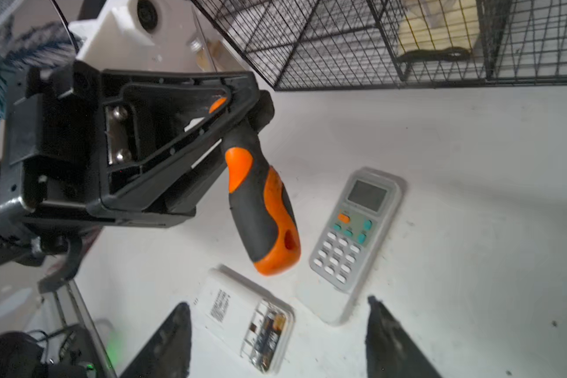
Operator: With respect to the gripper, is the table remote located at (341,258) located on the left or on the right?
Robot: right
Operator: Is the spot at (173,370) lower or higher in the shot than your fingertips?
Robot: lower
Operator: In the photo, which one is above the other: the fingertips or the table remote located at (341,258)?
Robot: the table remote located at (341,258)
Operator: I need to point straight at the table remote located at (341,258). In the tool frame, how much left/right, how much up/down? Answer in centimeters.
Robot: 6 cm right and 12 cm down
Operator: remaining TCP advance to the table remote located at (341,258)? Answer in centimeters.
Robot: 14 cm
